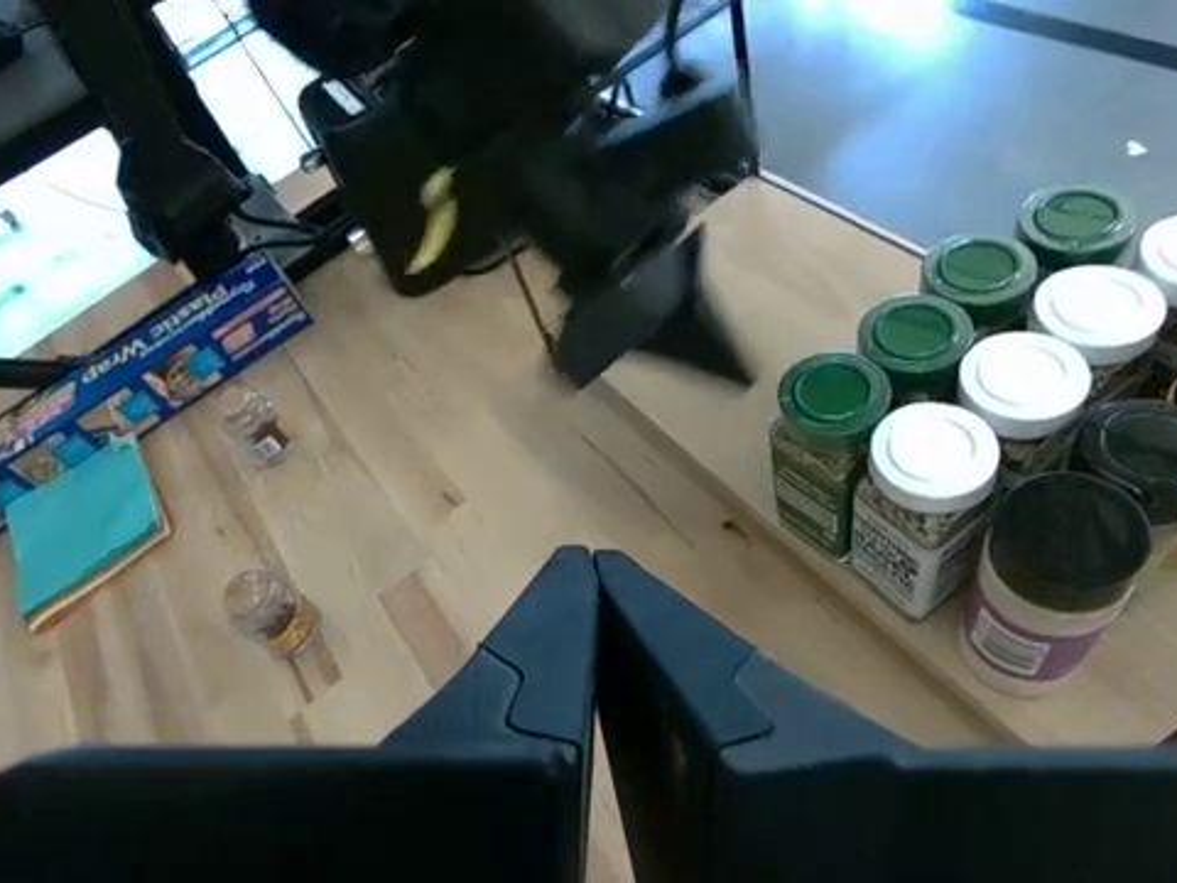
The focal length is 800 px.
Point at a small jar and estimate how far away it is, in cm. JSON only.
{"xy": [1023, 369], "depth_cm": 31.1}
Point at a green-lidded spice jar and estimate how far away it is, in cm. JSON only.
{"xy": [832, 393], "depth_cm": 33.3}
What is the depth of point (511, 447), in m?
0.570
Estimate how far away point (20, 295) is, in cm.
267.4
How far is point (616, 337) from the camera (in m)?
0.294
